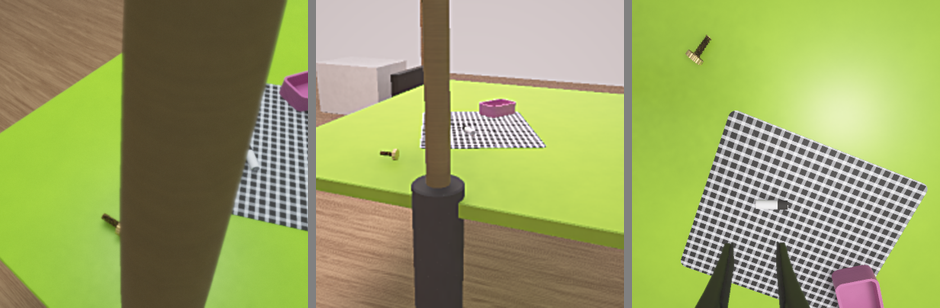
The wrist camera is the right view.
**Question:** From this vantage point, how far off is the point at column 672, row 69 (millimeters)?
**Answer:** Estimated at 341 millimeters.

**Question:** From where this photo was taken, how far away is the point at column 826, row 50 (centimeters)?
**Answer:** 33.8 centimeters.

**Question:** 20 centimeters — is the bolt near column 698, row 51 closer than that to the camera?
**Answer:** no

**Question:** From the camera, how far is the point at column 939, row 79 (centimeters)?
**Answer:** Its depth is about 35.0 centimeters.

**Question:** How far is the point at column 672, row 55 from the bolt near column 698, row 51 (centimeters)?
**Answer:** 4.5 centimeters

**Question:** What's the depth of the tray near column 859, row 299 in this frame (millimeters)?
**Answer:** Roughly 429 millimeters.

